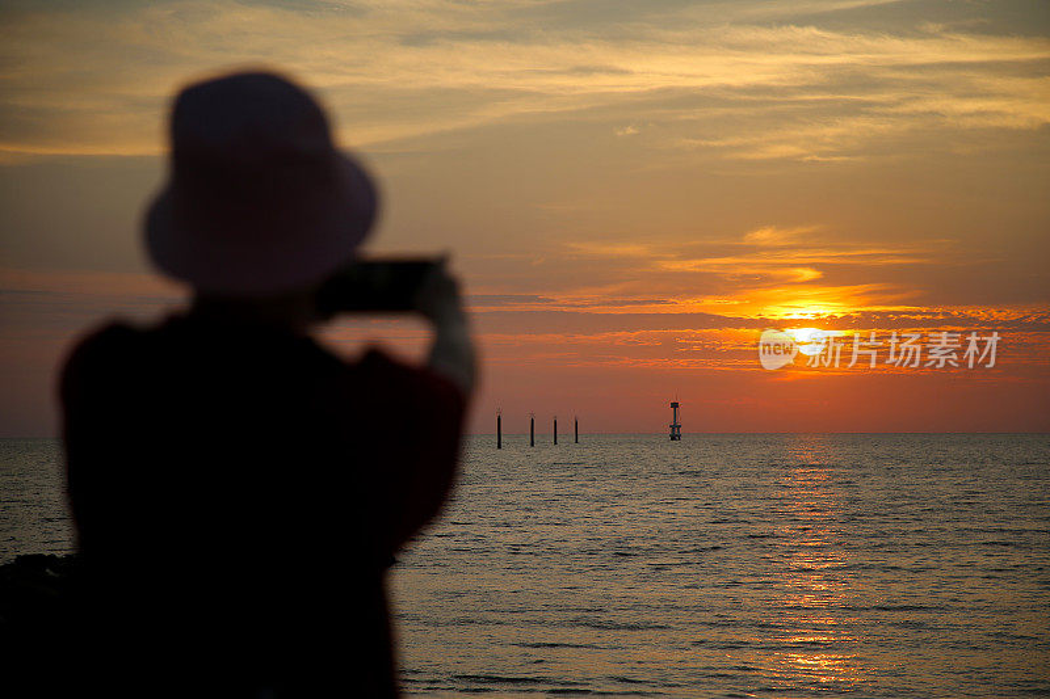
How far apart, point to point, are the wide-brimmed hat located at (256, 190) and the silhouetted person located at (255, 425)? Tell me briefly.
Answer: 0.28 meters or so.
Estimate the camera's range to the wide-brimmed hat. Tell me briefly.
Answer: About 1.90 meters.
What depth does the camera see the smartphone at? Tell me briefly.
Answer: Its depth is about 1.98 meters.
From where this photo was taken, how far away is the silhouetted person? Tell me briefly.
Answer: Its depth is about 1.90 meters.
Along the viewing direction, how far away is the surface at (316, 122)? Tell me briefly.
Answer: Roughly 1.92 meters.
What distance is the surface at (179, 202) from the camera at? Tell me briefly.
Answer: Roughly 1.94 meters.
